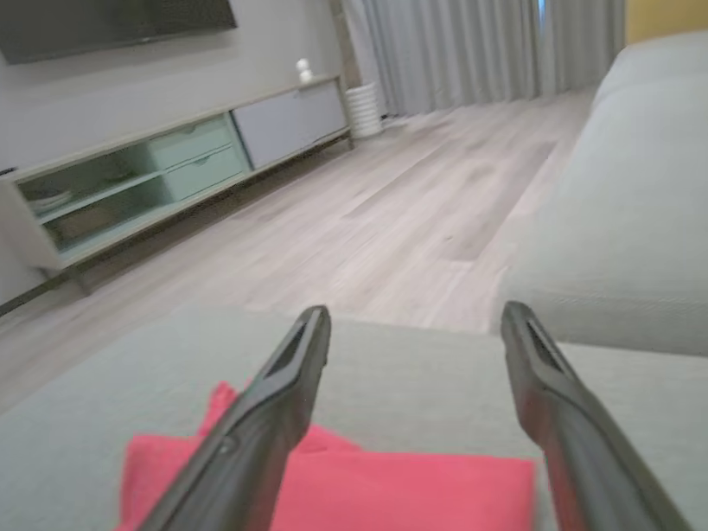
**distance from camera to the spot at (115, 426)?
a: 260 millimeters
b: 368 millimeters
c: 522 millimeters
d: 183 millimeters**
b

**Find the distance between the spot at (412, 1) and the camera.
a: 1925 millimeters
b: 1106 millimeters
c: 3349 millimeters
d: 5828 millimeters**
c

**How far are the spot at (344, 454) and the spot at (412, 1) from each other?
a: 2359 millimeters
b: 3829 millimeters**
b

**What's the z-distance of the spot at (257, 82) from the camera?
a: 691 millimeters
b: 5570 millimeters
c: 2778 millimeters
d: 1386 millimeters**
c

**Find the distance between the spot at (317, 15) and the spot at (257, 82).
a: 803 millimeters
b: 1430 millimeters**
a

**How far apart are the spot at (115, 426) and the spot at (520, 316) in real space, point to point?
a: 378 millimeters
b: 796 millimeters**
a

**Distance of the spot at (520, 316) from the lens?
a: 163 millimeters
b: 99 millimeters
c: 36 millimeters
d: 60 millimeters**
b

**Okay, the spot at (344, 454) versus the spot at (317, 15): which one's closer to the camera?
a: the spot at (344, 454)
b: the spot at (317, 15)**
a

